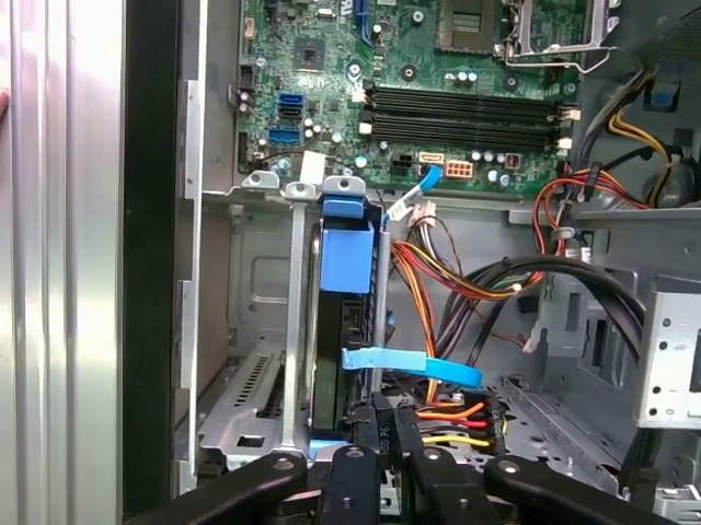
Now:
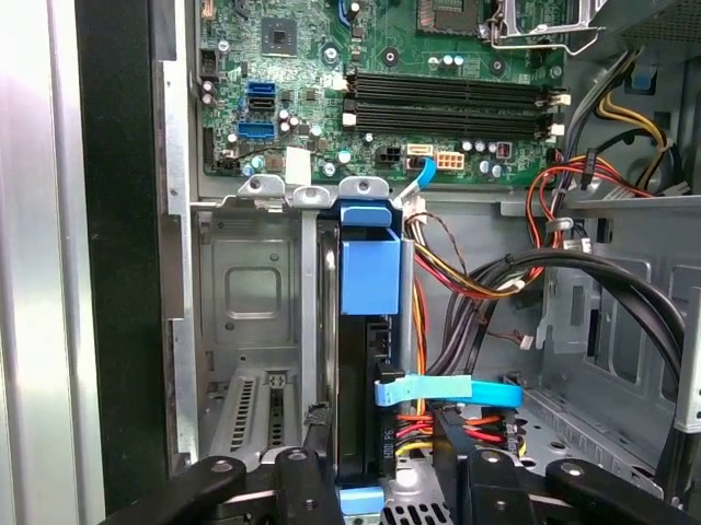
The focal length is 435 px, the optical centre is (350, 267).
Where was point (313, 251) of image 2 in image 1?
[301, 236]
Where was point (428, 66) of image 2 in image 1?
[445, 81]
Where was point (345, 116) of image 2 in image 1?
[362, 125]
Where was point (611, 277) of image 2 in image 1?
[597, 284]
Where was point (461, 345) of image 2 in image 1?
[455, 338]
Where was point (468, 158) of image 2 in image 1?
[478, 167]
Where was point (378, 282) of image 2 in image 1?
[353, 265]
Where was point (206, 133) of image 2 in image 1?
[241, 137]
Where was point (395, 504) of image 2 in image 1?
hidden
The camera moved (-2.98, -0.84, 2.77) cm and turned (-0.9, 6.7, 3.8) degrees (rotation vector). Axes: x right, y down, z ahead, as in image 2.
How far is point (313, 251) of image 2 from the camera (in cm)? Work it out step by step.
Match in image 1: (301, 236)
Lens distortion: small
With the camera's turn undone = (301, 236) rotated by (0.9, -6.7, -3.8) degrees = (246, 234)
Disparity in x = 246 - 313 = -67 px
Pixels from centre = 246 - 350 = -104 px
Depth = (focal length · move right - pixels from centre · move ahead) / disparity = (435 · (-2.98) - (-104) · 2.77) / (-67) = (-1296.3 - (-288.08)) / (-67) = -1008.22 / (-67) = 15.0 cm
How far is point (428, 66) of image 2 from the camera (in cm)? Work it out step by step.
Match in image 1: (445, 81)
Lens distortion: small
With the camera's turn undone = (445, 81) rotated by (0.9, -6.7, -3.8) degrees = (381, 72)
Disparity in x = 381 - 428 = -47 px
Pixels from centre = 381 - 350 = 31 px
Depth = (focal length · move right - pixels from centre · move ahead) / disparity = (435 · (-2.98) - 31 · 2.77) / (-47) = (-1296.3 - 85.87) / (-47) = -1382.17 / (-47) = 29.4 cm
